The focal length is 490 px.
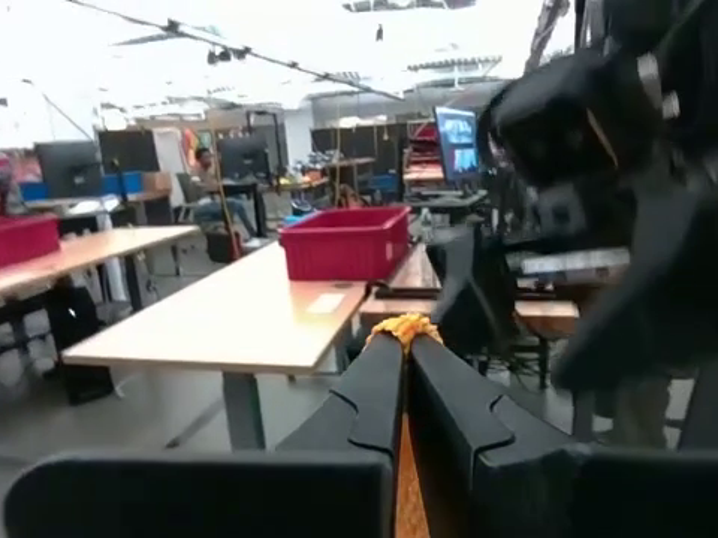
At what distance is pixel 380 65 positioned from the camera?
5262 millimetres

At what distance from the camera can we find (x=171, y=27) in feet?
16.00

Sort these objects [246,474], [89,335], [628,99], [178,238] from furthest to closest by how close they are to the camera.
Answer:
[178,238]
[89,335]
[628,99]
[246,474]

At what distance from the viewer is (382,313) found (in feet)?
4.96

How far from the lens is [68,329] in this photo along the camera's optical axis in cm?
284.9

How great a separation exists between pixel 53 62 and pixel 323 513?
5916 mm

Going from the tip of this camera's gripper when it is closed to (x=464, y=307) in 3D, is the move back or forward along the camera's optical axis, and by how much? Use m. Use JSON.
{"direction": "forward", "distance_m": 0.108}

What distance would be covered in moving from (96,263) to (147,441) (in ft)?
3.25

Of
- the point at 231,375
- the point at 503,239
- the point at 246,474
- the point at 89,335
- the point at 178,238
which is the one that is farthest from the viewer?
the point at 178,238

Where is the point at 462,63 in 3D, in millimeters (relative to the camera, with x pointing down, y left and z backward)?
(-2230, -1130, -5244)

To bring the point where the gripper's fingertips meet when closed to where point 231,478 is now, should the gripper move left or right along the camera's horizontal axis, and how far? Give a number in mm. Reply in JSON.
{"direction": "left", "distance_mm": 20}

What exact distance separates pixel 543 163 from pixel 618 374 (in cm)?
11.1

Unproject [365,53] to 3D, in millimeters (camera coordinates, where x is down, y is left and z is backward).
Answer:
(-2329, -76, -5223)

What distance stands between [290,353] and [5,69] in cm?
495.0

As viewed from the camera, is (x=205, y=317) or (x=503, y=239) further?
(x=205, y=317)

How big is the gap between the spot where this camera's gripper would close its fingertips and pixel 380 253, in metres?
1.73

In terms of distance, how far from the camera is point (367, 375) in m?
0.08

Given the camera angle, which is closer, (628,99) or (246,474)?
(246,474)

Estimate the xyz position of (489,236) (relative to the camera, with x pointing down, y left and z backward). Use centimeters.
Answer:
(-1.6, -6.6, -24.4)

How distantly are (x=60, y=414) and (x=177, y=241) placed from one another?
1.23 metres

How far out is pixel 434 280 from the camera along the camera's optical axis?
1.70 m

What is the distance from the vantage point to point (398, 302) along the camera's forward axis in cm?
158.7

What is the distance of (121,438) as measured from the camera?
245.1cm

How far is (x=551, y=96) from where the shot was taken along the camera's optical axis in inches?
7.90

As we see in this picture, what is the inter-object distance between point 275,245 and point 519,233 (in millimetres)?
2528

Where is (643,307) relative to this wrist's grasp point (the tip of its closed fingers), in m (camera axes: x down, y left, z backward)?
(-0.008, -0.076, -0.036)

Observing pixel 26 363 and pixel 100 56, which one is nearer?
pixel 26 363
